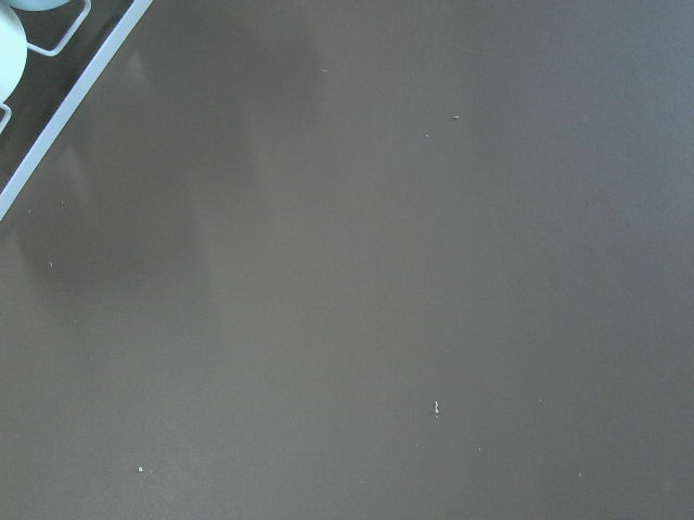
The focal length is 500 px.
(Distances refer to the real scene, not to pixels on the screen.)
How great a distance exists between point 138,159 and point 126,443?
193 mm

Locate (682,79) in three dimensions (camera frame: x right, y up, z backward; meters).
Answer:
(0.215, 0.118, -0.322)

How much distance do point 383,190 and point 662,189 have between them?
0.181 metres

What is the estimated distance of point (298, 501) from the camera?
346mm

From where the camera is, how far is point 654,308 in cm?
33.2

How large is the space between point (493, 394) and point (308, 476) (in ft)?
0.451

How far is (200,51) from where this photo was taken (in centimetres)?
32.6

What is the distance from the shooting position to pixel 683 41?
0.320 m

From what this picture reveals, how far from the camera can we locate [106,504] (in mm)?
348

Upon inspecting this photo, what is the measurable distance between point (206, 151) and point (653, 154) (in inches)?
11.42

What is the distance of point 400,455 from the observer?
0.342 m

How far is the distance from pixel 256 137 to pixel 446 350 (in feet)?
0.618

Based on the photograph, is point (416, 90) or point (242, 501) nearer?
point (416, 90)

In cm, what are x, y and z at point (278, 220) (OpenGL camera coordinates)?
(-4.6, 2.8, -33.3)

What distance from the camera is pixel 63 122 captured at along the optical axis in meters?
0.328

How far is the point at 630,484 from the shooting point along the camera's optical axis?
1.118 feet

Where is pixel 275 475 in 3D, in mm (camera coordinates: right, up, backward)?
(-49, -145, -345)

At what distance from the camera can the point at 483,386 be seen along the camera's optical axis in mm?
338

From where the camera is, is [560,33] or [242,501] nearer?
[560,33]

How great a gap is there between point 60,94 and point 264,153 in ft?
0.451
